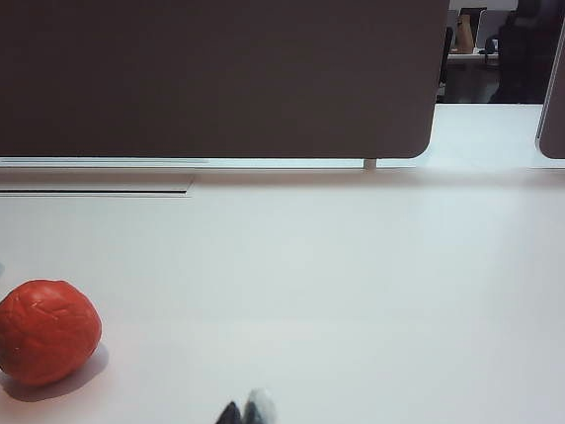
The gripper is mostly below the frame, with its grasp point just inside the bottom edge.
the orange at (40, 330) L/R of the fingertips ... left
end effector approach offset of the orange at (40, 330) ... 6.4 in
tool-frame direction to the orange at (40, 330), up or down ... down
